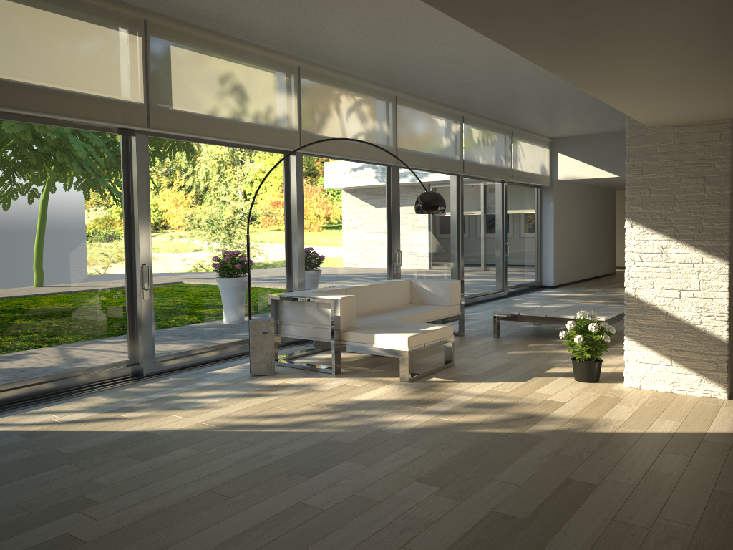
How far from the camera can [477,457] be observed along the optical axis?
11.1ft

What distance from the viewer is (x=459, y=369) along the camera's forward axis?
554cm

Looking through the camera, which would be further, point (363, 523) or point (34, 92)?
point (34, 92)

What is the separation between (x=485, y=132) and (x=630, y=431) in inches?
289

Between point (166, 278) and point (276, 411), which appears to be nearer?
point (276, 411)

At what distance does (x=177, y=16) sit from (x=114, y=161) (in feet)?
4.38

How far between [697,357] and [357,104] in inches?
184

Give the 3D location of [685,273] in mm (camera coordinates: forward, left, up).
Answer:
(4569, -2295, -46)

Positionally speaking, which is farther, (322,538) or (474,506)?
(474,506)

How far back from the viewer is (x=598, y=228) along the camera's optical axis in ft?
50.7

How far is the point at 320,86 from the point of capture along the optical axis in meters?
7.01

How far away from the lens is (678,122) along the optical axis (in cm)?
446

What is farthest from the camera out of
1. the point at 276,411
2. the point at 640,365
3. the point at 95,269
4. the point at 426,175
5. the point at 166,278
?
the point at 426,175

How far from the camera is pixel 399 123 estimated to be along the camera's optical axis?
832 cm

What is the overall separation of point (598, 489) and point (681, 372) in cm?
207

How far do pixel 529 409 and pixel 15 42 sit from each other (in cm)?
432

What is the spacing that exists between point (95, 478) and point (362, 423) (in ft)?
5.19

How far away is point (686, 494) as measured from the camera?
2889 millimetres

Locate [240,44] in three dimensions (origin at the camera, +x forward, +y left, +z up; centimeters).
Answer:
(601, 119, 210)

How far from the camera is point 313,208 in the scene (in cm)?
705

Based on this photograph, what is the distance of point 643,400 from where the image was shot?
14.7 feet

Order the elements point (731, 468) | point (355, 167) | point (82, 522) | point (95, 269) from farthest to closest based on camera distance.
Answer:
point (355, 167)
point (95, 269)
point (731, 468)
point (82, 522)

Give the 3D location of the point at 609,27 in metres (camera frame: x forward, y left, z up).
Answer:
(2.34, -0.90, 0.88)
